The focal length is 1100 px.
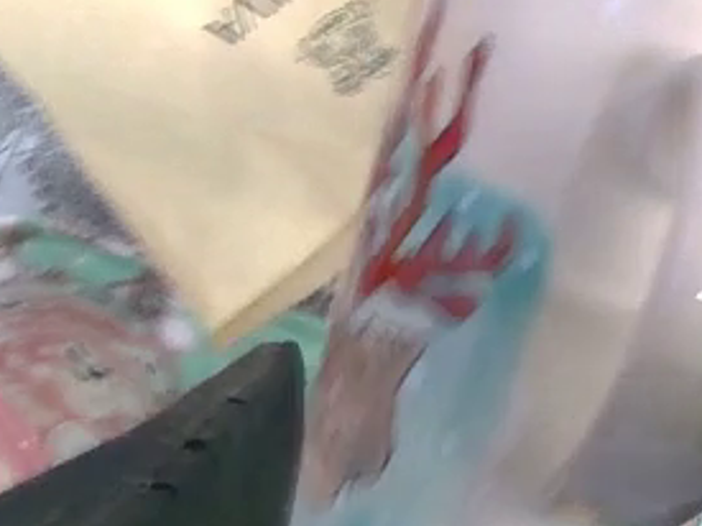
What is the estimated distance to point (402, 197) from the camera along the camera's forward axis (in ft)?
0.581

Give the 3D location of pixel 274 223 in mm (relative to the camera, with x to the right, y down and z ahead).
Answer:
(-23, -13, 357)

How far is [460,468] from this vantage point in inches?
6.91

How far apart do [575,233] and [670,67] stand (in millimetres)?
28

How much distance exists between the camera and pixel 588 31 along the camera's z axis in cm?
14.9

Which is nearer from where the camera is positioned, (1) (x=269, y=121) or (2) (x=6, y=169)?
(1) (x=269, y=121)

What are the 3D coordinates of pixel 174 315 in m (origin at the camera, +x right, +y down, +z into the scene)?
(-0.058, 0.018, 0.391)

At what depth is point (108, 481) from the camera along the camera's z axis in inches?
3.88

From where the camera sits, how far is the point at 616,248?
15.3cm

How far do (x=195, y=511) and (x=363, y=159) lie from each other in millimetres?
254

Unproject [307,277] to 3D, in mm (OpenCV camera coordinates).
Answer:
(-12, 4, 359)

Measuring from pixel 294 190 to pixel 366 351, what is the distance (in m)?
0.174

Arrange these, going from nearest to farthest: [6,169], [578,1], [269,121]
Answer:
[578,1]
[269,121]
[6,169]

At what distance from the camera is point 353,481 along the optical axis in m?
0.193

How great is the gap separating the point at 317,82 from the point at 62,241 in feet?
0.349

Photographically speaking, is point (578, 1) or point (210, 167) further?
point (210, 167)

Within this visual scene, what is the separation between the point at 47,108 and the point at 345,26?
0.094m

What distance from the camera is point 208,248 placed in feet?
1.172

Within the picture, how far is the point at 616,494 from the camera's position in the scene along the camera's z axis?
0.417 ft

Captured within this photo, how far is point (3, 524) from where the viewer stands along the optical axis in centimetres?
9.0

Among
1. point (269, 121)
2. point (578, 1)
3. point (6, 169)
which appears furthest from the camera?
point (6, 169)

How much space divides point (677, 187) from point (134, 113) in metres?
0.255
